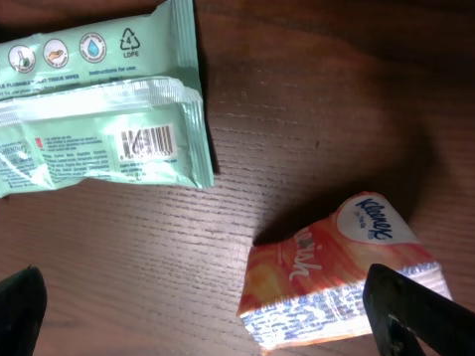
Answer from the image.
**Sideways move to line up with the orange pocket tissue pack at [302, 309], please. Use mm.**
38 mm right

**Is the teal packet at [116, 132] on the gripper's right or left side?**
left

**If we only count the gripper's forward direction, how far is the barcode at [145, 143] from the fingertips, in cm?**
around 7.4 cm

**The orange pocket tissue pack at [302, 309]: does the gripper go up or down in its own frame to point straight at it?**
down

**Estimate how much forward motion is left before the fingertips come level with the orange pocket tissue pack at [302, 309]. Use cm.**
around 1.6 cm

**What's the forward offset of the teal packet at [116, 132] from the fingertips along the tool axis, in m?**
around 0.076 m

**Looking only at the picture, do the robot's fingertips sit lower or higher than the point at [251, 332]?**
higher

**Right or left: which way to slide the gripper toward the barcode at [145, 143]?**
left

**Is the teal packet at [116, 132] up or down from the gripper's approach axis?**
up

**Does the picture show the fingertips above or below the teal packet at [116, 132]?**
below

